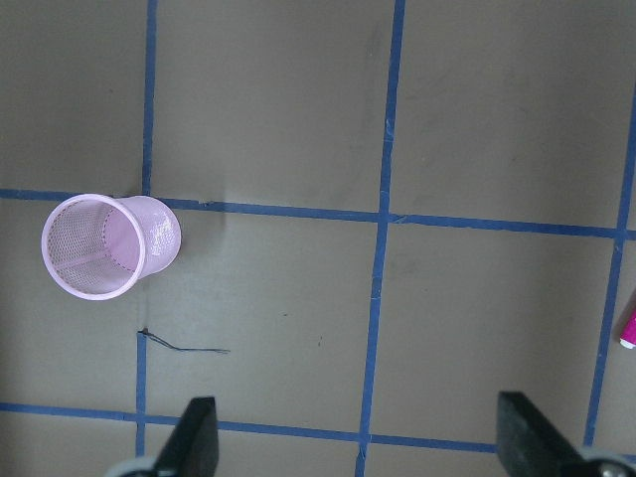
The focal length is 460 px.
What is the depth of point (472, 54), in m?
0.452
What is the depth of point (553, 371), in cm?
48.7
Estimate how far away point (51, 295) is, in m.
0.498
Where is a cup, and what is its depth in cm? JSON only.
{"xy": [107, 244], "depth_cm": 48.4}
